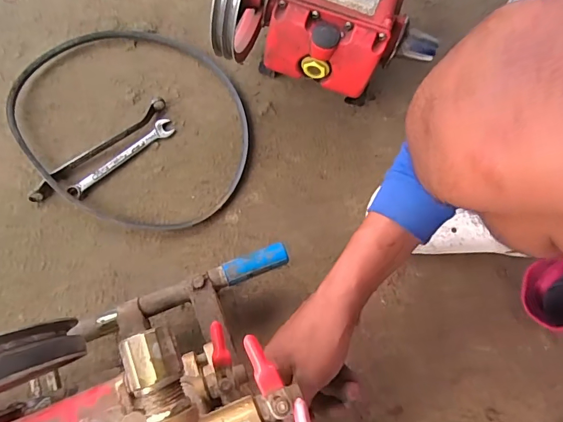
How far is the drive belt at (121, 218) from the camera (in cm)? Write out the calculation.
Edges: (8, 128), (250, 128)
Real size ≈ 35.8 cm
Apparent size = 250 - 8 = 242 px
Focal length ≈ 410 px
Distance = focal length × real size / apparent size = 410 × 35.8 / 242 = 60.7 cm
